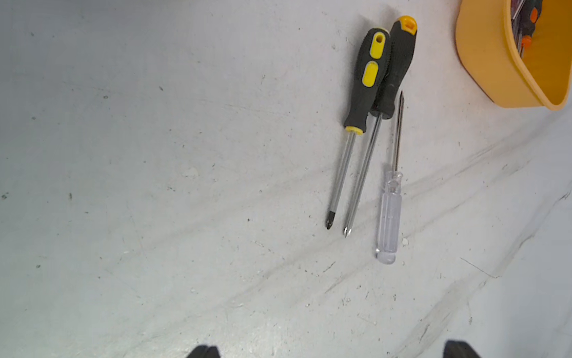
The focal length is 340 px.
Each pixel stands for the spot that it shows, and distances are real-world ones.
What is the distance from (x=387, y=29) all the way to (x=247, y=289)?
0.780 feet

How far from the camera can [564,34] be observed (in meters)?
0.391

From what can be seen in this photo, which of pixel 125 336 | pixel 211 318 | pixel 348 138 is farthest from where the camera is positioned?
pixel 348 138

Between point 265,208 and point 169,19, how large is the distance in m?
0.125

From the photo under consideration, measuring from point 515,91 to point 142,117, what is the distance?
1.169 feet

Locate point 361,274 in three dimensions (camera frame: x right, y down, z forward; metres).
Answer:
(0.066, 0.075, 0.293)

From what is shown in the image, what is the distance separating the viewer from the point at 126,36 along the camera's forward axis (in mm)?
192

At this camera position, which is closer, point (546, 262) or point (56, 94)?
point (56, 94)

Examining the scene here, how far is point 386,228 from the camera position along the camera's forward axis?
29.6cm

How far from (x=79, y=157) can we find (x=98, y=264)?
0.171 ft

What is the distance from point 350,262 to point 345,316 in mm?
40

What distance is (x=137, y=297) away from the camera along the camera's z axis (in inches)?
7.93

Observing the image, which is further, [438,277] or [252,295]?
[438,277]

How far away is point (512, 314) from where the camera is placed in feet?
1.462

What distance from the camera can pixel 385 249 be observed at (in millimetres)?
297

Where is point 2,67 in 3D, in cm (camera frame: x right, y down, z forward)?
(-12.7, -4.8, 16.7)

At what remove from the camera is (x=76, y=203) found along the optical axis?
18.5 centimetres

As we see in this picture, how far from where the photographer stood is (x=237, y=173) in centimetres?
23.0

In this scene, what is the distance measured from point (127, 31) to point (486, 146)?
15.51 inches

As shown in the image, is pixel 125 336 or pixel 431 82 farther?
pixel 431 82

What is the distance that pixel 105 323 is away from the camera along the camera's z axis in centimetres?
19.4

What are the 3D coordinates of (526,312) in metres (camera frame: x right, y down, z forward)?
(0.344, 0.177, 0.471)

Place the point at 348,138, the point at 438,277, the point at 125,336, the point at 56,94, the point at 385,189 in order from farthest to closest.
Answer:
1. the point at 438,277
2. the point at 385,189
3. the point at 348,138
4. the point at 125,336
5. the point at 56,94
